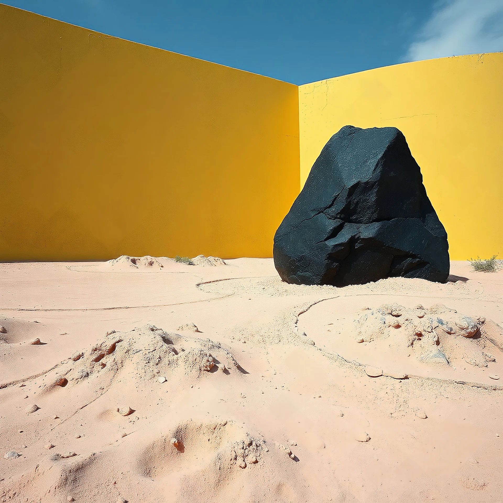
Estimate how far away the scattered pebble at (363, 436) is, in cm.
176.5
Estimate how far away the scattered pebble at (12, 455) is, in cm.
149.1
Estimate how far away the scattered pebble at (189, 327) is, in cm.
290.6
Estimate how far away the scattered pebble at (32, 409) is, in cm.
184.8
